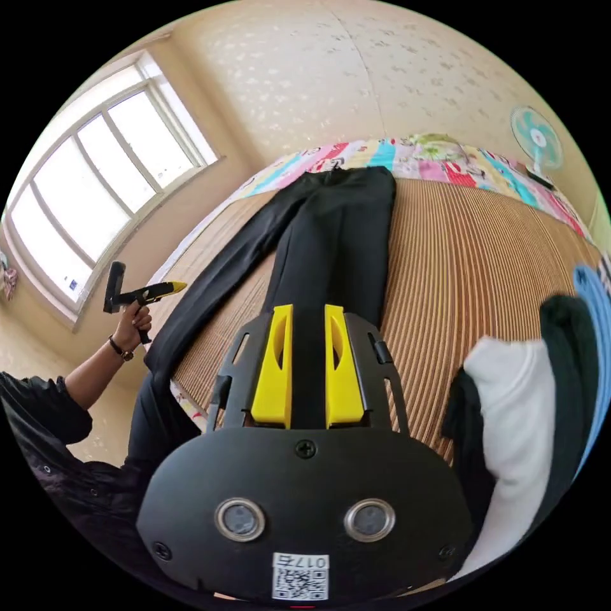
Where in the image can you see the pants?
(338, 236)

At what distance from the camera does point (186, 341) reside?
10.93 inches

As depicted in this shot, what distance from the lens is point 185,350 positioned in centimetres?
28.1

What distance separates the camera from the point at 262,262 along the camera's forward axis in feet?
1.072

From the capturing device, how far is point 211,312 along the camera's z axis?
0.297 meters

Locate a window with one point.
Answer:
(95, 191)

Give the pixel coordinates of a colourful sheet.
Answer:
(445, 165)

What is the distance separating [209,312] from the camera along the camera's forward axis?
0.967 feet
